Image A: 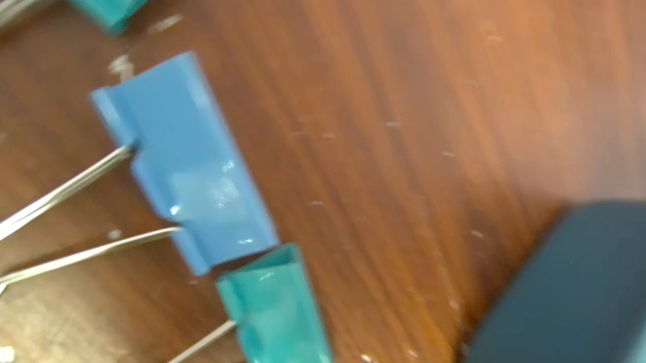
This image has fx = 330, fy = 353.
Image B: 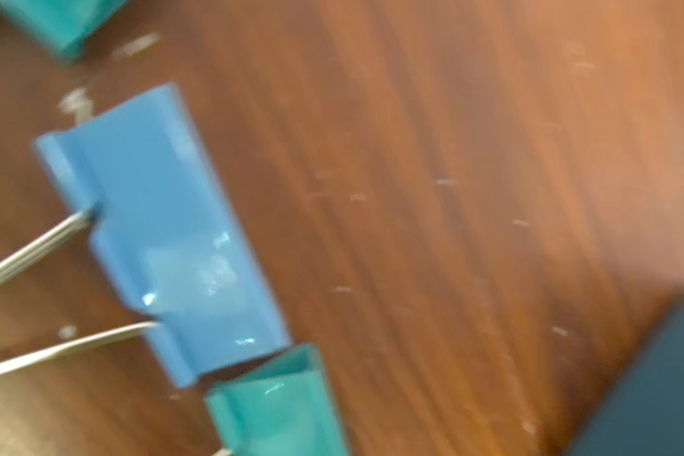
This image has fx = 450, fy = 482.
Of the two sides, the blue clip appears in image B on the left.
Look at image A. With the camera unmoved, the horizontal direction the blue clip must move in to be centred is right.
